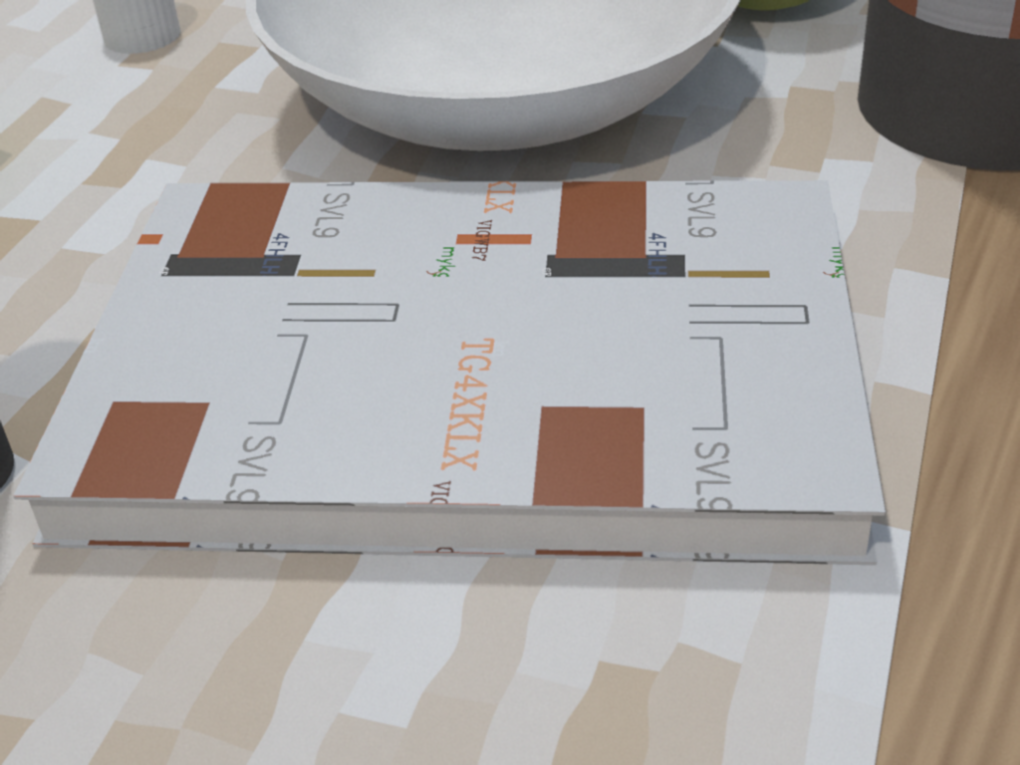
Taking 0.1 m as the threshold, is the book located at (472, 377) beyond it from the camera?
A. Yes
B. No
A. Yes
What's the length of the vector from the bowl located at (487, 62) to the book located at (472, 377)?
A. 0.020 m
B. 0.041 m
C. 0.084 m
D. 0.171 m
D. 0.171 m
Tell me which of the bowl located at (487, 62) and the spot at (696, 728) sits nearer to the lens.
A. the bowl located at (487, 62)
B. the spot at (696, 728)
B. the spot at (696, 728)
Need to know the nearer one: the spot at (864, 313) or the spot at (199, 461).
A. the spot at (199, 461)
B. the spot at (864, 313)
A. the spot at (199, 461)
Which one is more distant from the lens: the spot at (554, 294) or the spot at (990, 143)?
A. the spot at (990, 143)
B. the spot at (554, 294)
A. the spot at (990, 143)
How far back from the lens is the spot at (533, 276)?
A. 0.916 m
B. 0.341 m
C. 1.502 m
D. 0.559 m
B. 0.341 m
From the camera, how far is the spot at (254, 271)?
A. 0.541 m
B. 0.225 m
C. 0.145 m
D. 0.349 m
D. 0.349 m
